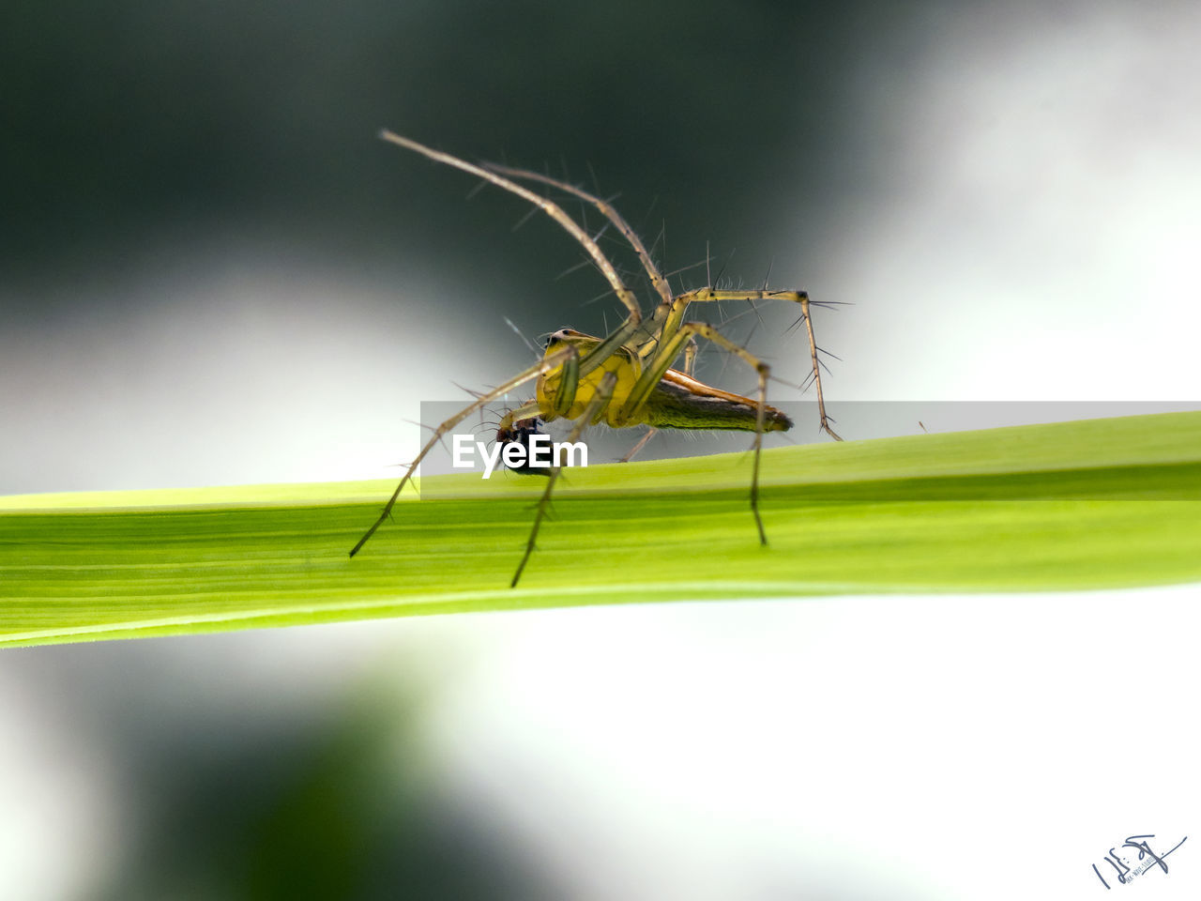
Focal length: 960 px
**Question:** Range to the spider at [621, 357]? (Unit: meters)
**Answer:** 0.033 meters.

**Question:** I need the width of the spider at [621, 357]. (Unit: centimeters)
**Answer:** 1.2 centimeters.

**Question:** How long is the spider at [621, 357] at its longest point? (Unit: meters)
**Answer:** 0.019 meters.

